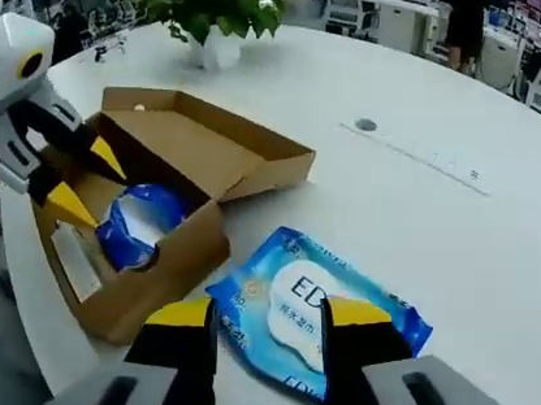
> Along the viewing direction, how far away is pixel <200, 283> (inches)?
10.5
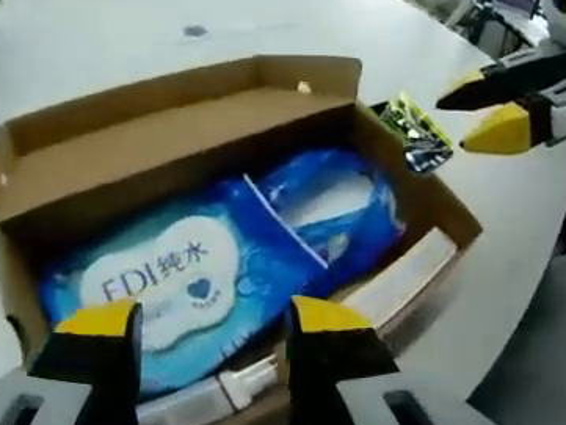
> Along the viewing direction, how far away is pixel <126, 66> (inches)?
15.2
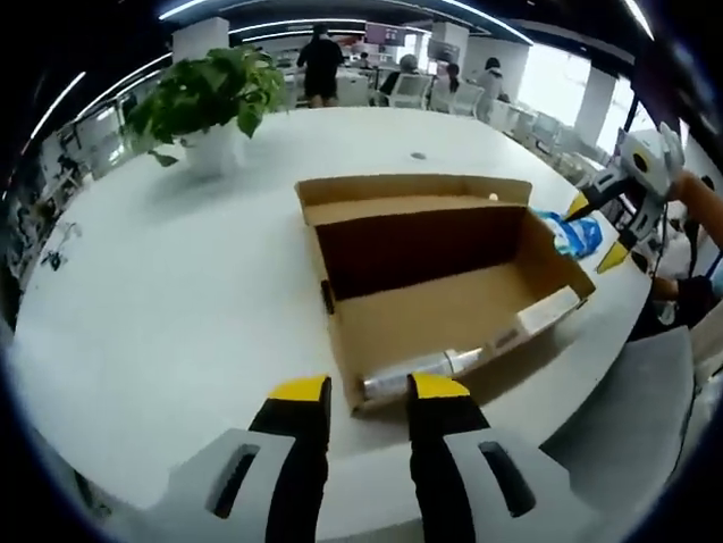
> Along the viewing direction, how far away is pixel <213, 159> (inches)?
15.9
